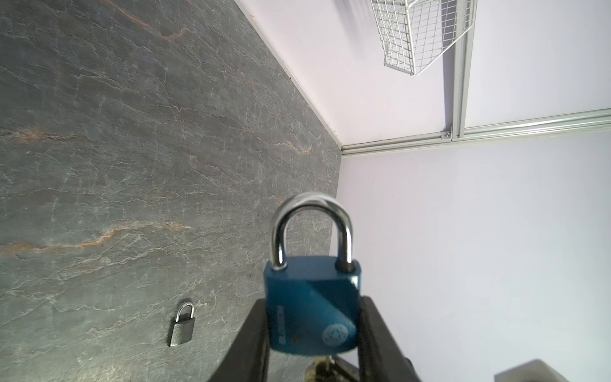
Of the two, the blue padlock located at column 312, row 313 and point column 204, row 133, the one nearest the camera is the blue padlock located at column 312, row 313.
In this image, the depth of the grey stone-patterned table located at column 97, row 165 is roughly 9.8 in.
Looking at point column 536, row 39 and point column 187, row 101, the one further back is point column 536, row 39.
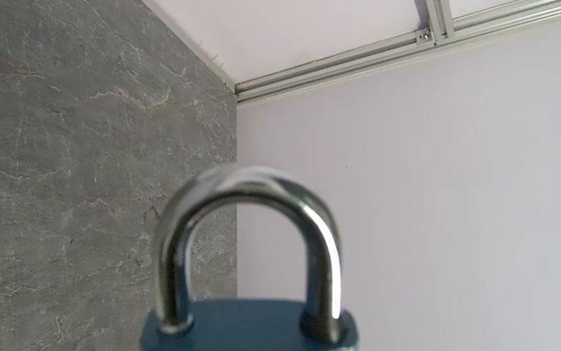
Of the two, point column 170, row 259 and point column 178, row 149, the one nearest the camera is point column 170, row 259.
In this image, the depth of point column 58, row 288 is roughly 18.2 in.
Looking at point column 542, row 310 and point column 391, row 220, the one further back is point column 391, row 220.
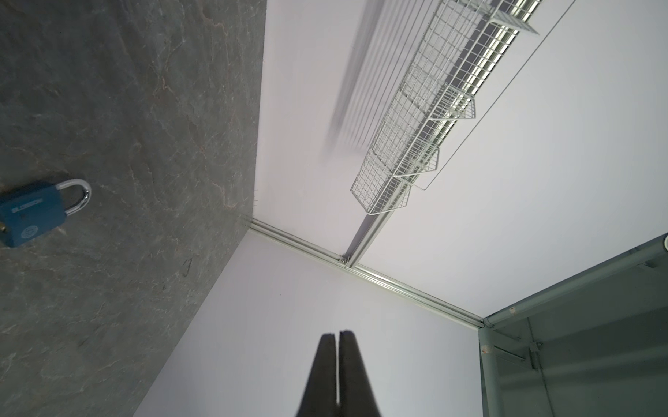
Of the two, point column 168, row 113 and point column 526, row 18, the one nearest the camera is point column 168, row 113.
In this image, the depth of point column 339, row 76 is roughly 20.1 in.
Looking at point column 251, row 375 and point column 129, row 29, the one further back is point column 251, row 375.
